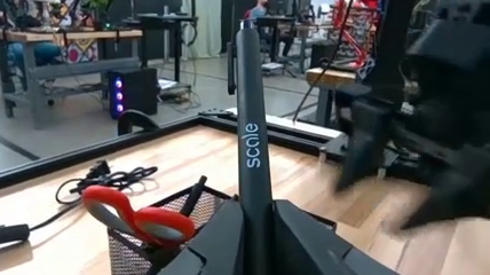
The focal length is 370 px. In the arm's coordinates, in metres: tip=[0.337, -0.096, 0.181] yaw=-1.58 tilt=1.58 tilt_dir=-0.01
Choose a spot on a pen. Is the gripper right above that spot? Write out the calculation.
Pen: at (246, 175)
Where the gripper would land: (262, 220)
Offset right in the image ≈ -0.005 m
Offset up in the image ≈ 0.004 m
Image right, in the arm's axes = (cos(yaw), sin(yaw)) = (cos(-1.58), sin(-1.58)) = (-0.009, -1.000)
Image up, in the arm's axes = (-sin(yaw), cos(yaw)) = (1.000, -0.009)
Move = offset right * image right + offset up * image up = -0.005 * (-0.009, -1.000) + 0.004 * (1.000, -0.009) = (0.004, 0.005) m
New position = tip + move = (0.337, -0.096) + (0.004, 0.005) = (0.341, -0.091) m
Distance to move = sqrt(0.004^2 + 0.005^2) = 0.006 m
Lined up (within 0.02 m)? 0.006 < 0.02, so yes
